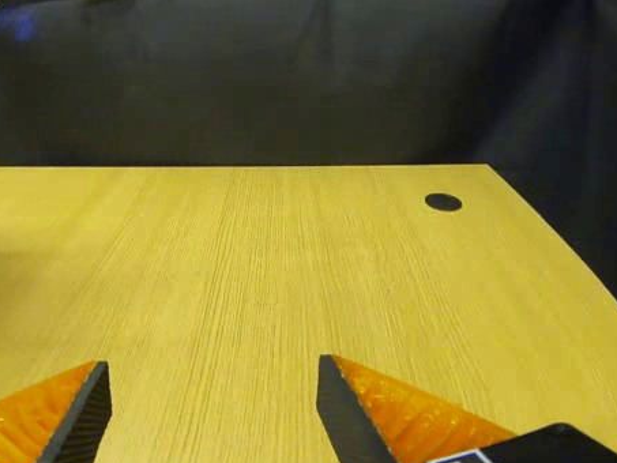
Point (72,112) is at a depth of 62.5 centimetres.
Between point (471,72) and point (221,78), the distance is 39.3 centimetres.
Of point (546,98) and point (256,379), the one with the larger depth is point (546,98).
